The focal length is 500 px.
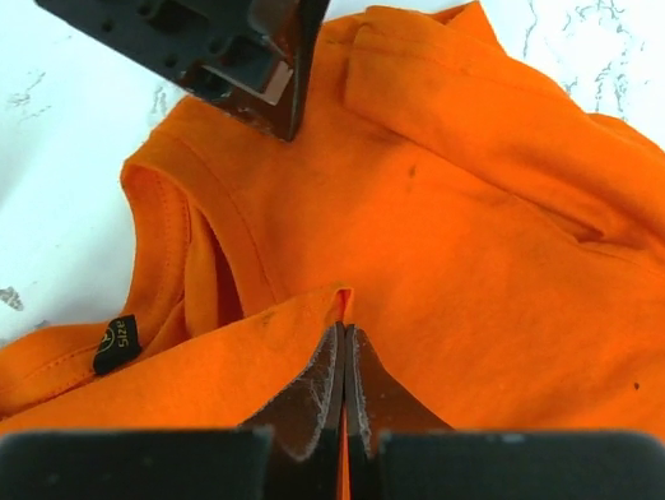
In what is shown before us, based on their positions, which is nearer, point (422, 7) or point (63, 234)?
point (63, 234)

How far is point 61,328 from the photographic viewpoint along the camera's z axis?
18.0cm

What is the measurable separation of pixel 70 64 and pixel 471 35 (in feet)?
0.56

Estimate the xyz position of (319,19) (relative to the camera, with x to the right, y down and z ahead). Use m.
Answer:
(-0.004, -0.075, 0.165)

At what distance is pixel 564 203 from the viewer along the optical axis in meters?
0.21

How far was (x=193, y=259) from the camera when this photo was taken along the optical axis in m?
0.19

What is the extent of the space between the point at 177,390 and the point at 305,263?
67 mm

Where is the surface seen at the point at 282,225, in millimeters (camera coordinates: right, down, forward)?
(-20, -10, 201)

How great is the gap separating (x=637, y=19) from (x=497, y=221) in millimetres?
127

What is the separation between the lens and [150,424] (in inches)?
6.34

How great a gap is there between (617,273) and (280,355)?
140 millimetres

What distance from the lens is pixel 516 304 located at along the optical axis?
0.663ft

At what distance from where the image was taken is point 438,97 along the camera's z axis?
0.20m

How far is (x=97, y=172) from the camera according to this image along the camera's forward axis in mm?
207

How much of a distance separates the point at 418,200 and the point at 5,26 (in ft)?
0.62

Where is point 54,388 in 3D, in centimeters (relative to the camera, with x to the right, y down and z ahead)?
(-9.6, 4.8, 17.2)

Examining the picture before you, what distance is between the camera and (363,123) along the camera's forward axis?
0.20 meters

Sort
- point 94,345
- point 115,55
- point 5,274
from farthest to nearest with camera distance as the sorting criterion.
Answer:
point 115,55 → point 5,274 → point 94,345

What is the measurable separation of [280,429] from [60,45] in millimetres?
210

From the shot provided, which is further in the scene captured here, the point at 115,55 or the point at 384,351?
the point at 115,55

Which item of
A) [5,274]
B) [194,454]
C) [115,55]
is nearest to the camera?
[194,454]

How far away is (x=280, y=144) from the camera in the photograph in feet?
0.68

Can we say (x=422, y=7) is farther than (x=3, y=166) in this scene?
Yes
